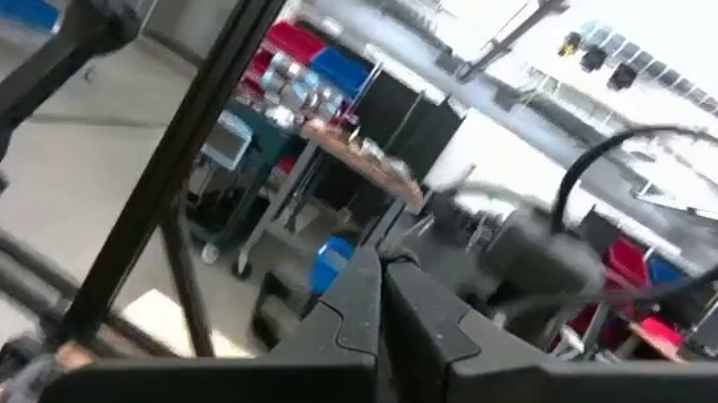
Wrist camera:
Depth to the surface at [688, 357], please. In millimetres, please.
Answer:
Looks like 3250 mm.
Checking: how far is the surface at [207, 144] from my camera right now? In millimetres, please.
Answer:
About 2235 mm.
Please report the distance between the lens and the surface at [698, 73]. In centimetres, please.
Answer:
Maybe 381.2 cm.
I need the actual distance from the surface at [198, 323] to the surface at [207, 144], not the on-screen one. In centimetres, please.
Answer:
approx 188.9 cm
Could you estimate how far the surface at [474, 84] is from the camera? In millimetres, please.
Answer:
Its depth is about 4552 mm.
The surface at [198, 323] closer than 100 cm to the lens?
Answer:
yes
